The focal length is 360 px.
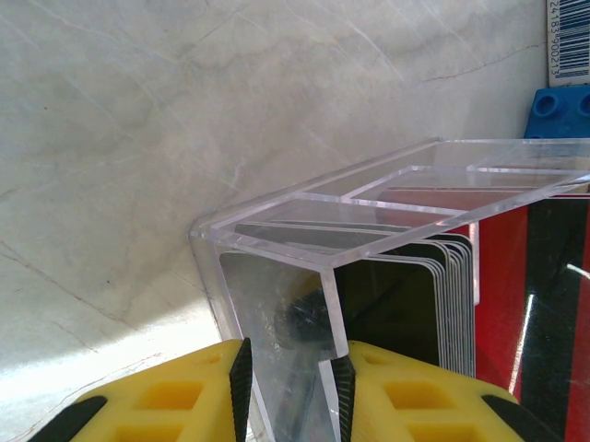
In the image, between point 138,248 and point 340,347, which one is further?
point 138,248

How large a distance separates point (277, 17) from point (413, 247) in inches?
2.81

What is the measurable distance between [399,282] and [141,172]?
6.8 centimetres

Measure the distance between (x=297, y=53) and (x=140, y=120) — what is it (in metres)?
0.047

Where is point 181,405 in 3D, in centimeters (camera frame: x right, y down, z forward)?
(-2.1, 3.6, 7.0)

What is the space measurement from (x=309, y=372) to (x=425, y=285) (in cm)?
3.5

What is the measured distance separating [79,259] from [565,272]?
0.119 metres

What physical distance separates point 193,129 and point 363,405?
76 mm

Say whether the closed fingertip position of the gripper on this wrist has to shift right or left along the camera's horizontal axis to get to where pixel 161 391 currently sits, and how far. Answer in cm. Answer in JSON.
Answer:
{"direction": "left", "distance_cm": 2.5}

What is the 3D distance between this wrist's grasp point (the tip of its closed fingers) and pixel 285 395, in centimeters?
1.1

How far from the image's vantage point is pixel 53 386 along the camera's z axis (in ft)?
0.315

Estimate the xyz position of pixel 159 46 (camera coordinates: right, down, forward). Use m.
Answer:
(-0.032, -0.043, 0.087)

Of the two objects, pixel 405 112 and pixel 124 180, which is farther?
pixel 405 112

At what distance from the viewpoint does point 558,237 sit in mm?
82

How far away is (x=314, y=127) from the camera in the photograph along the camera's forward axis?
0.111 m

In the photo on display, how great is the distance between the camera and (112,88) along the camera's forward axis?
0.085 m

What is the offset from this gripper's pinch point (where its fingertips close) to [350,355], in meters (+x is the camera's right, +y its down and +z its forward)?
(0.012, -0.006, -0.015)

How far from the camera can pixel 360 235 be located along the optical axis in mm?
74

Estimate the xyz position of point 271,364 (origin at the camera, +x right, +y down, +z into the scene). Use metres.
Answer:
(-0.005, 0.036, 0.093)

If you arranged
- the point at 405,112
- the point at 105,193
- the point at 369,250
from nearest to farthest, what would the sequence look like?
the point at 369,250
the point at 105,193
the point at 405,112

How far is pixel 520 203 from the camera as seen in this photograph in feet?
0.255

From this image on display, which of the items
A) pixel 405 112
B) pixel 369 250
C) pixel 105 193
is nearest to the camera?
pixel 369 250

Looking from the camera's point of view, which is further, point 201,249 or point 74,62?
point 201,249

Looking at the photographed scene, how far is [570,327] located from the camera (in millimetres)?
90

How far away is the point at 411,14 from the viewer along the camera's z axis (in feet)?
0.379

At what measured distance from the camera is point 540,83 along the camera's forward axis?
0.151 metres

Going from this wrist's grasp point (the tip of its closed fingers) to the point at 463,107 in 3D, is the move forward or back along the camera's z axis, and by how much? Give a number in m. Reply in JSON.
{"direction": "forward", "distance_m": 0.042}
